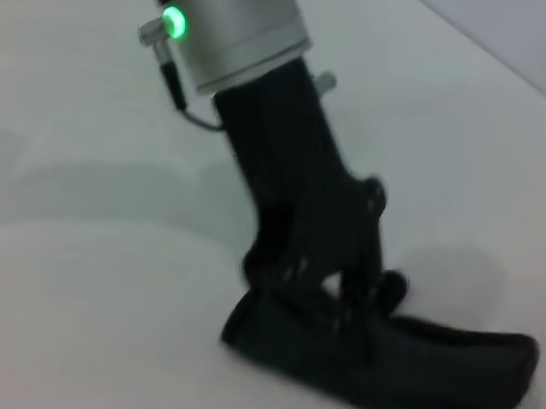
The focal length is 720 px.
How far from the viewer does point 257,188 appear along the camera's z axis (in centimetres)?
32.7

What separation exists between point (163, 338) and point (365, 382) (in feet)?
0.367

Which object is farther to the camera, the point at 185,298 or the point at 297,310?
the point at 185,298

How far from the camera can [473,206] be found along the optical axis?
0.497 meters

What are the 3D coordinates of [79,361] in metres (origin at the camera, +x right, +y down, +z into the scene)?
(-0.100, 0.081, 0.377)

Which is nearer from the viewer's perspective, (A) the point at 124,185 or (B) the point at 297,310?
(B) the point at 297,310

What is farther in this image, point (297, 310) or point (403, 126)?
point (403, 126)

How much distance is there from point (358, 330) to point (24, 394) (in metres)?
0.166

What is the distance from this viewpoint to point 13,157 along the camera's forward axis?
50.6cm

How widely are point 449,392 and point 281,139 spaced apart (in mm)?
142

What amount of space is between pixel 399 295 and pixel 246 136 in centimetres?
14.0

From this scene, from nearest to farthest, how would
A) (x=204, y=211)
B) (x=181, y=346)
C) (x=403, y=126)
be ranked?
(x=181, y=346) < (x=204, y=211) < (x=403, y=126)

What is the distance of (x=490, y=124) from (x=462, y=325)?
0.220 metres

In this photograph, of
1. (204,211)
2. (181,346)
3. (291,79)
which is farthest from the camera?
(204,211)

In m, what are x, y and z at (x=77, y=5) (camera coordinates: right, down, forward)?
(-0.191, -0.195, 0.700)

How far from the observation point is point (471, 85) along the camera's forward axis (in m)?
0.623

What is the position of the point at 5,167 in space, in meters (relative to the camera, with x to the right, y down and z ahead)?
(-0.185, -0.026, 0.497)

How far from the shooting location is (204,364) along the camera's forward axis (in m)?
0.381

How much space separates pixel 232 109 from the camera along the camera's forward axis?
0.314 m

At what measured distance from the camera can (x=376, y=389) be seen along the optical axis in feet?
1.138

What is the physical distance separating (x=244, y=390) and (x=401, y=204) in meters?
0.185

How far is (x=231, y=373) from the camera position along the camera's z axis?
0.378 meters

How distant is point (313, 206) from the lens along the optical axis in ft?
1.068
